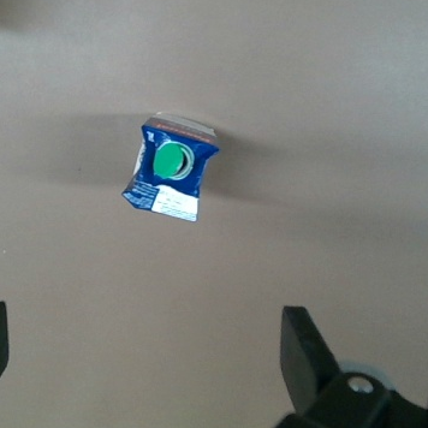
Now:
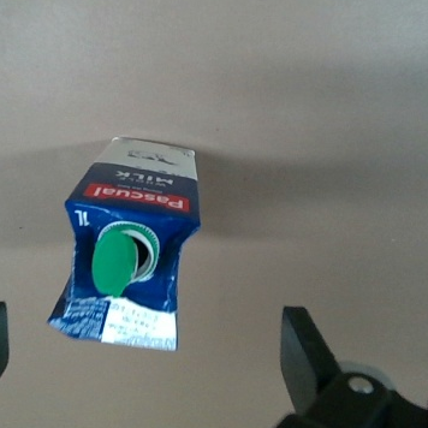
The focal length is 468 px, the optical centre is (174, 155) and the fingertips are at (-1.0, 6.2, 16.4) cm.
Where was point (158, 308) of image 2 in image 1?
[189, 194]
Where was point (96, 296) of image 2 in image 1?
[152, 184]
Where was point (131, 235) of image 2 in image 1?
[179, 148]
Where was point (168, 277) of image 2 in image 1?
[197, 176]
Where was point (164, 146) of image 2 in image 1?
[193, 122]
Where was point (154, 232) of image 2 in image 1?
[191, 150]
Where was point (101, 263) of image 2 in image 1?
[160, 160]
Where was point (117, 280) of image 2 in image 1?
[169, 169]
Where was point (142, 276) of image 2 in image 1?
[181, 175]
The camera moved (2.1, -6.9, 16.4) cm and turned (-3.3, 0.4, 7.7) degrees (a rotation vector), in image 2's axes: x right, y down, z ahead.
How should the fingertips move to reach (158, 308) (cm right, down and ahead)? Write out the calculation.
Same point in image 1: (189, 194)
Lens distortion: small
With the camera's turn undone = (189, 194) rotated by (3.3, -0.4, -7.7) degrees = (189, 165)
Shift in y = 165 - 308 = -143 px
Pixels from centre = 165 - 155 = 10 px
Depth = (focal length * move down - pixels from centre * move ahead) / shift = (468 * (-6.9) - 10 * 16.4) / (-143) = (-3229.2 - 164) / (-143) = -3393.2 / (-143) = 23.7 cm
Right of the camera = (x - centre x) * depth / focal length = (158 - 174) * 23.7 / 468 = -0.8 cm
Down from the camera = (y - centre y) * depth / focal length = (308 - 155) * 23.7 / 468 = 7.7 cm
Offset = (right, down, depth) - fingertips = (-0.8, 7.7, 23.7) - (-1.0, 6.2, 16.4) = (0.2, 1.5, 7.3) cm
If I closed now, would that point be between the fingertips? no
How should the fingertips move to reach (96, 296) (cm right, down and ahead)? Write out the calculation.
Same point in image 1: (152, 184)
Lens distortion: small
With the camera's turn undone = (152, 184) rotated by (3.3, -0.4, -7.7) degrees = (151, 160)
Shift in y = 160 - 296 = -136 px
Pixels from centre = 160 - 155 = 5 px
Depth = (focal length * move down - pixels from centre * move ahead) / shift = (468 * (-6.9) - 5 * 16.4) / (-136) = (-3229.2 - 82) / (-136) = -3311.2 / (-136) = 24.3 cm
Right of the camera = (x - centre x) * depth / focal length = (96 - 174) * 24.3 / 468 = -4.0 cm
Down from the camera = (y - centre y) * depth / focal length = (296 - 155) * 24.3 / 468 = 7.3 cm
Offset = (right, down, depth) - fingertips = (-4.0, 7.3, 24.3) - (-1.0, 6.2, 16.4) = (-3.0, 1.1, 7.9) cm
If I closed now, would that point be between the fingertips? no
